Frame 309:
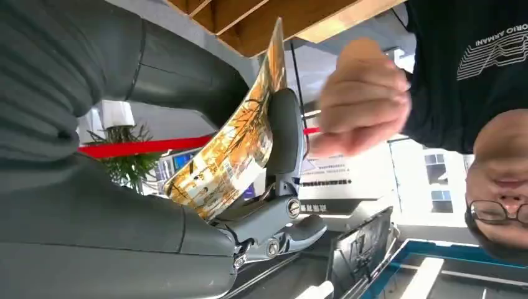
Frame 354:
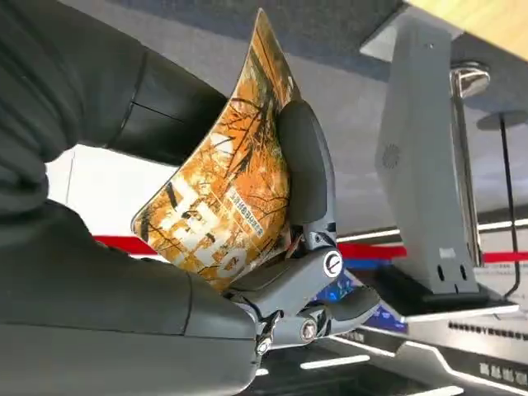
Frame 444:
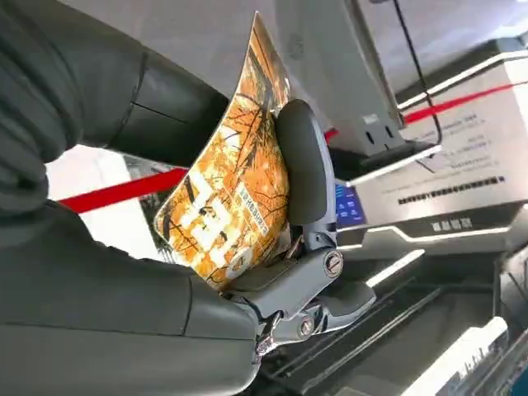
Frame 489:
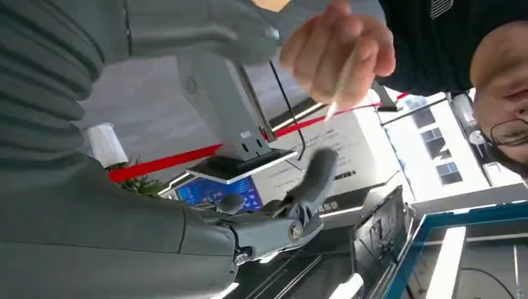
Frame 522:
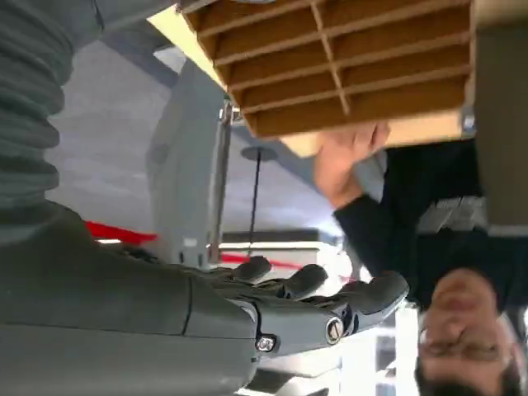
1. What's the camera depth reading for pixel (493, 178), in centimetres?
24.7
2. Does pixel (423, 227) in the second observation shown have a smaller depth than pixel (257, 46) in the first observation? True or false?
false
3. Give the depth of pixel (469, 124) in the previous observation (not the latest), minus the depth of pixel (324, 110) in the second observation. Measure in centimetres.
-39.2
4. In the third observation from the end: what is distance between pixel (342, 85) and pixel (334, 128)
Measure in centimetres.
15.4
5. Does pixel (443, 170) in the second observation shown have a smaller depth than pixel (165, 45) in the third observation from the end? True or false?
true
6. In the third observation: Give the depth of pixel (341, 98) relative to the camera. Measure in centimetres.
120.8
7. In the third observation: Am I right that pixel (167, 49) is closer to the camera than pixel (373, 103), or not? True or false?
false
